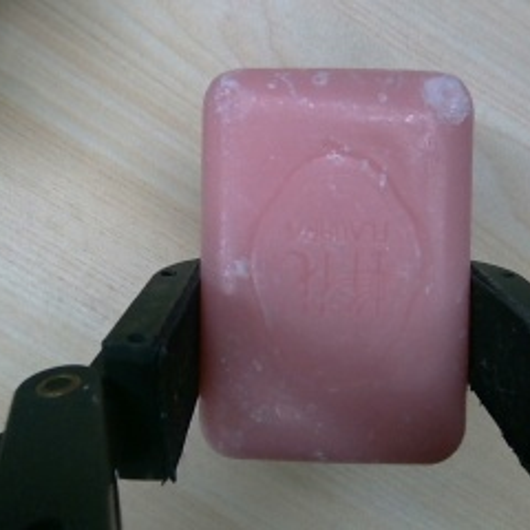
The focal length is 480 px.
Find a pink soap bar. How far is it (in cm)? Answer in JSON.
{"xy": [334, 255], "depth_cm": 8.5}
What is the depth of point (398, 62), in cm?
14.9
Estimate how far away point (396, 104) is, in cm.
8.3
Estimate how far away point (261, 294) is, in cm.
8.6
